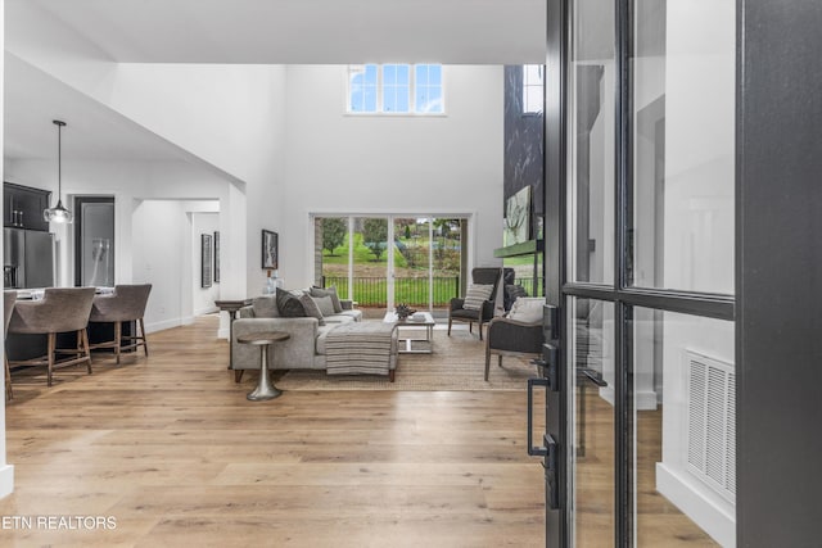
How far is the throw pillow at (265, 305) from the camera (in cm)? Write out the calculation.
Edge pixels: (251, 307), (277, 307)
Physical span ≈ 24.8 cm
Span in pixels = 277 - 251 = 26 px
Focal length ≈ 430 px
Distance = focal length · physical span / span in pixels = 430 · 24.8 / 26 = 410.2 cm
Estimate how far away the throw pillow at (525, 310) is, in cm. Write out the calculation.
Edge pixels: (506, 315), (543, 315)
Physical span ≈ 34.4 cm
Span in pixels = 543 - 506 = 37 px
Distance = focal length · physical span / span in pixels = 430 · 34.4 / 37 = 399.8 cm
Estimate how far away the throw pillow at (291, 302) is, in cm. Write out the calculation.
Edge pixels: (275, 304), (303, 304)
Physical span ≈ 26.9 cm
Span in pixels = 303 - 275 = 28 px
Distance = focal length · physical span / span in pixels = 430 · 26.9 / 28 = 413.1 cm
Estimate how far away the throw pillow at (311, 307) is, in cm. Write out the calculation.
Edge pixels: (304, 292), (319, 325)
Physical span ≈ 38.8 cm
Span in pixels = √((319 - 304)² + (325 - 292)²) = 36 px
Distance = focal length · physical span / span in pixels = 430 · 38.8 / 36 = 463.4 cm
